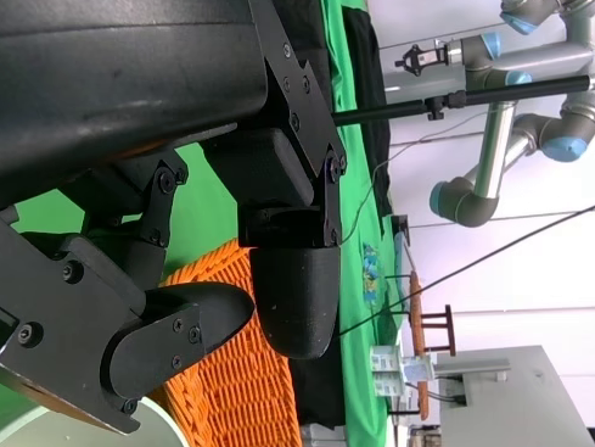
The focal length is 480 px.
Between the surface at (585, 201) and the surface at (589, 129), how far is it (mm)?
473 mm

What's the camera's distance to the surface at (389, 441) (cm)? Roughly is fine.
129 cm

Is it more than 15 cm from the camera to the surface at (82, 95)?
No

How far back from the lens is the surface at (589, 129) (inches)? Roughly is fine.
58 in

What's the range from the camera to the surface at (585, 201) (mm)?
1852 mm

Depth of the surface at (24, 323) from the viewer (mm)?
75 mm

